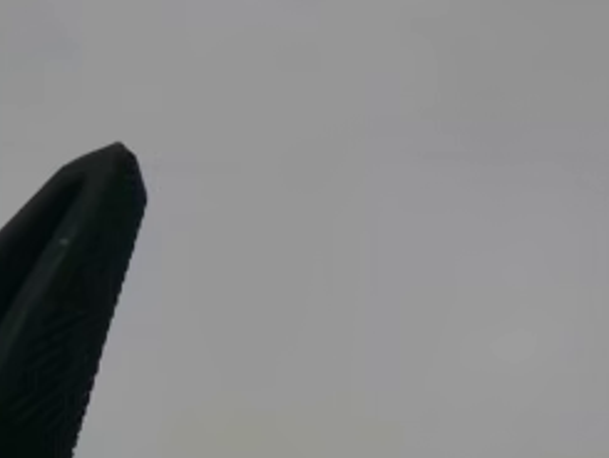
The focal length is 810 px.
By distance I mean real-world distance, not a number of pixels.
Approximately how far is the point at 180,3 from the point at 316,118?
0.126 m

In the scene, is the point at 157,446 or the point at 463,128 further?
the point at 463,128

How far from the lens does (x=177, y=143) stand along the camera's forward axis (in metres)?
0.356

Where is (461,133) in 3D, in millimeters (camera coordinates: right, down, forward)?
(69, -42, 349)

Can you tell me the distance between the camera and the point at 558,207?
0.314m

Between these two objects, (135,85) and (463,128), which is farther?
(135,85)

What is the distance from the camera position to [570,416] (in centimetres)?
25.0

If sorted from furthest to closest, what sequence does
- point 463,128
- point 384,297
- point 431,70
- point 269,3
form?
point 269,3 → point 431,70 → point 463,128 → point 384,297

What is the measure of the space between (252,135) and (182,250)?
0.070 metres

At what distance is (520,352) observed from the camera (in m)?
0.269

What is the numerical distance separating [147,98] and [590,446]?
246 millimetres

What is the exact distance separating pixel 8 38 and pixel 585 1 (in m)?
0.301

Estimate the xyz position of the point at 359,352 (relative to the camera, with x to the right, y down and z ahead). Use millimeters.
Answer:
(19, 41, 274)

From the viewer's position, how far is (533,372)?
10.34 inches

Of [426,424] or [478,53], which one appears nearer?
[426,424]

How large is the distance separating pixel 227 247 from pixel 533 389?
0.409 feet

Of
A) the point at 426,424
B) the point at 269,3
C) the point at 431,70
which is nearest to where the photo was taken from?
the point at 426,424

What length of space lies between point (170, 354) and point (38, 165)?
0.119 m

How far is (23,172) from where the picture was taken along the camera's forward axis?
0.349 meters

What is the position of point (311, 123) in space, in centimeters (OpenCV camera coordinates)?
(0.4, -4.7, 36.1)

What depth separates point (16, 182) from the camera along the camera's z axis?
1.128 ft

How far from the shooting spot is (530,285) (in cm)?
28.8

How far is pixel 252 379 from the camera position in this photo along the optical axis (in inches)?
10.59
